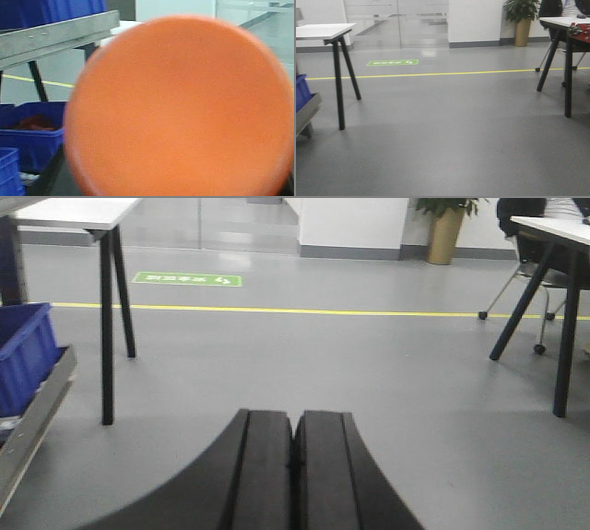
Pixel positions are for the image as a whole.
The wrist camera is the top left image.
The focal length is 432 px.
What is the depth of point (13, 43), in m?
1.03
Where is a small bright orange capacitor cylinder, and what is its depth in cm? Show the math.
Position in the image: (180, 121)
Opposite edges: (82, 70), (281, 187)
Size in pixels = sqrt((281 - 82)^2 + (187 - 70)^2) = 231 px
Real size: about 4.3 cm
Distance from the camera = focal length * real size / size in pixels = 432 * 4.3 / 231 = 8.0 cm
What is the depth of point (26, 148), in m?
1.21
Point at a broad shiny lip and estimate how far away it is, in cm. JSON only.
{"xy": [2, 45], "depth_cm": 102.6}
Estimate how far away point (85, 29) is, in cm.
110.0
